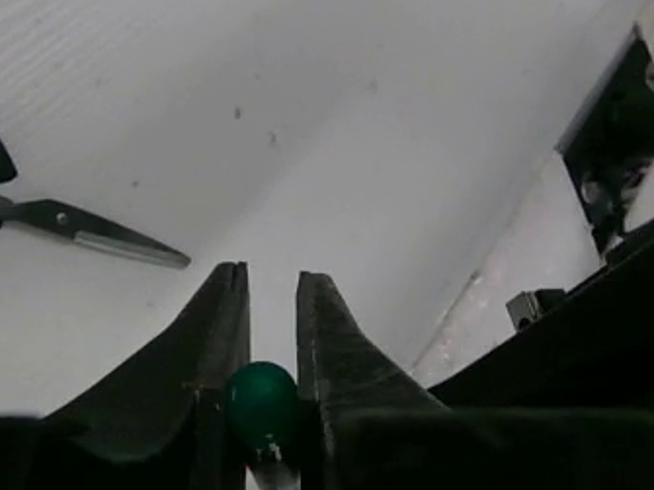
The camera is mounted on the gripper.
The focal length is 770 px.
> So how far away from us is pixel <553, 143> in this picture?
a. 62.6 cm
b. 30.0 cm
a
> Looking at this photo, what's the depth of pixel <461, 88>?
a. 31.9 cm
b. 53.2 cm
b
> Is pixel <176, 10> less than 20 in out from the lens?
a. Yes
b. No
a
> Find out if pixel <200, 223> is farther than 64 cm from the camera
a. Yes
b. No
b
